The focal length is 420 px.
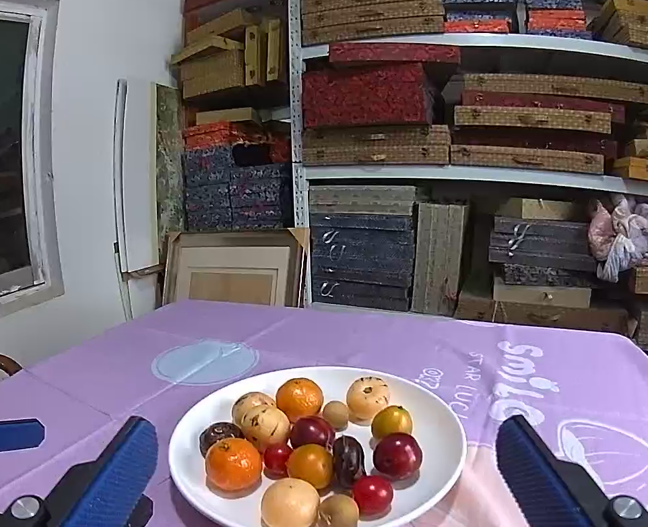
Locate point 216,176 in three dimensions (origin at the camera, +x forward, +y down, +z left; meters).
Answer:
(1.748, -0.388, 0.468)

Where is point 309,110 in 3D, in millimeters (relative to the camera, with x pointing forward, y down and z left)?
(1367, -533, 50)

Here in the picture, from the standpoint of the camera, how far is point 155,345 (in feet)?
2.098

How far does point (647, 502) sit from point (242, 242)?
4.956ft

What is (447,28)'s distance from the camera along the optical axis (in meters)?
1.221

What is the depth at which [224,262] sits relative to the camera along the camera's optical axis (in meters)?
1.600

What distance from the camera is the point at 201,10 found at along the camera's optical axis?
5.619 ft

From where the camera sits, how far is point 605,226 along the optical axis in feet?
3.675

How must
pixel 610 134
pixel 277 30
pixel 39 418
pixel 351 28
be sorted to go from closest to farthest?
pixel 39 418, pixel 610 134, pixel 351 28, pixel 277 30

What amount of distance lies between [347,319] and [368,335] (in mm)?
88

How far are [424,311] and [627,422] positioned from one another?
3.657 feet

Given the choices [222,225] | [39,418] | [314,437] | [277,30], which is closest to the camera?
[314,437]

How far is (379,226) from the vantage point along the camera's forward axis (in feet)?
4.819

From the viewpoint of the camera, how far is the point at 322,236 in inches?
61.38

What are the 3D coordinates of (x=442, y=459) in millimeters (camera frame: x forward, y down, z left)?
(306, 161, -100)

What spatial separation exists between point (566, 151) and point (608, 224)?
0.273 metres

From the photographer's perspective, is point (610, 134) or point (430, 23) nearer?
point (610, 134)

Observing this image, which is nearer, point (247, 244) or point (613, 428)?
point (613, 428)

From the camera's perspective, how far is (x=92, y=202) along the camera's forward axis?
1430mm

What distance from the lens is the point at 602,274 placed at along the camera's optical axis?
3.543ft

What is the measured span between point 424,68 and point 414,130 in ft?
0.713

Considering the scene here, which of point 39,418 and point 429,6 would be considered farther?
point 429,6

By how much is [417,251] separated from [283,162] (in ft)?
2.163
